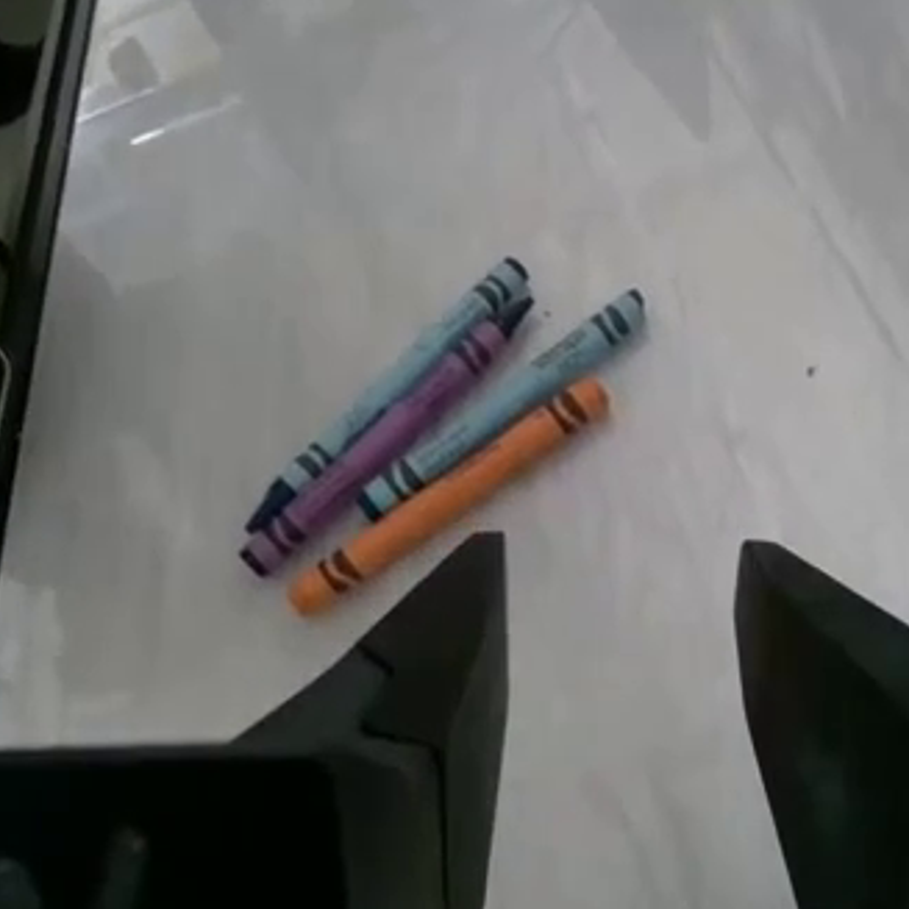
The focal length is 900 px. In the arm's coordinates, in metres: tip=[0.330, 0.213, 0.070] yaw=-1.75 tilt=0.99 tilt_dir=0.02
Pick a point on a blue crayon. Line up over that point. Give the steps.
Blue crayon: pixel (504, 287)
Going straight down, the gripper lands at: (706, 734)
Gap right in the image: about -0.037 m
Gap up in the image: about 0.111 m
Image right, in the arm's axes = (cos(yaw), sin(yaw)) = (cos(-1.75), sin(-1.75)) = (-0.178, -0.984)
Image up, in the arm's axes = (-sin(yaw), cos(yaw)) = (0.984, -0.178)
Move = gap right * image right + gap up * image up = -0.037 * (-0.178, -0.984) + 0.111 * (0.984, -0.178) = (0.116, 0.017) m
Target = tip + move = (0.330, 0.213) + (0.116, 0.017) = (0.446, 0.230) m
Length of the move = sqrt(0.116^2 + 0.017^2) = 0.117 m
Lined up already (within 0.02 m)? 0.117 >= 0.02, so no
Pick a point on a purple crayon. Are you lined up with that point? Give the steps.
Purple crayon: pixel (410, 418)
Going straight down, the gripper lands at: (706, 734)
Gap right in the image: about -0.061 m
Gap up in the image: about 0.077 m
Image right, in the arm's axes = (cos(yaw), sin(yaw)) = (cos(-1.75), sin(-1.75)) = (-0.178, -0.984)
Image up, in the arm's axes = (-sin(yaw), cos(yaw)) = (0.984, -0.178)
Move = gap right * image right + gap up * image up = -0.061 * (-0.178, -0.984) + 0.077 * (0.984, -0.178) = (0.087, 0.046) m
Target = tip + move = (0.330, 0.213) + (0.087, 0.046) = (0.417, 0.259) m
Length of the move = sqrt(0.087^2 + 0.046^2) = 0.098 m
Lined up (within 0.02 m)? 0.098 >= 0.02, so no
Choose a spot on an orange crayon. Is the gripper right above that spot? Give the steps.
Orange crayon: pixel (576, 407)
Going straight down, the gripper lands at: (706, 734)
Gap right in the image: about -0.020 m
Gap up in the image: about 0.074 m
Image right, in the arm's axes = (cos(yaw), sin(yaw)) = (cos(-1.75), sin(-1.75)) = (-0.178, -0.984)
Image up, in the arm's axes = (-sin(yaw), cos(yaw)) = (0.984, -0.178)
Move = gap right * image right + gap up * image up = -0.020 * (-0.178, -0.984) + 0.074 * (0.984, -0.178) = (0.076, 0.007) m
Target = tip + move = (0.330, 0.213) + (0.076, 0.007) = (0.406, 0.220) m
Length of the move = sqrt(0.076^2 + 0.007^2) = 0.076 m
Lined up (within 0.02 m)? 0.076 >= 0.02, so no
